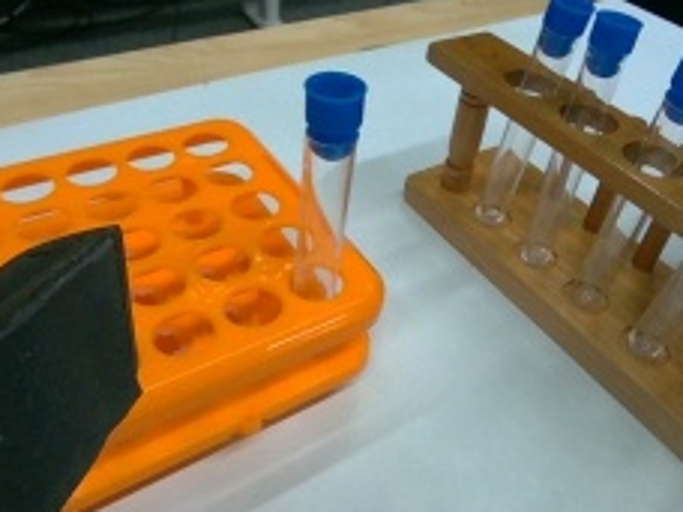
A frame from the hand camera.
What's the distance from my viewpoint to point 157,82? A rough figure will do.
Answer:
Around 17 inches
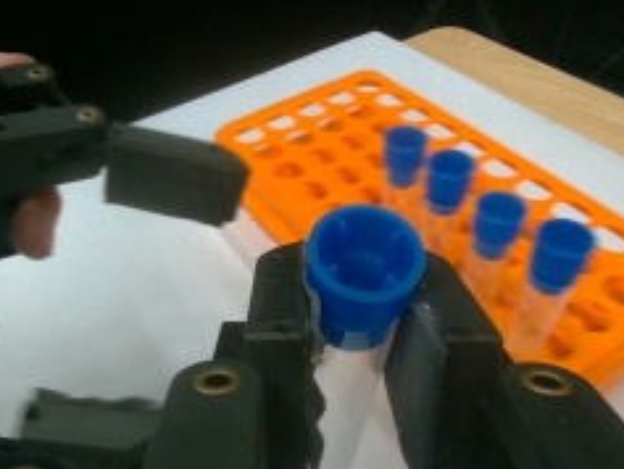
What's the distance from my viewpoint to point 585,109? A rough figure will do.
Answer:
Around 18 inches
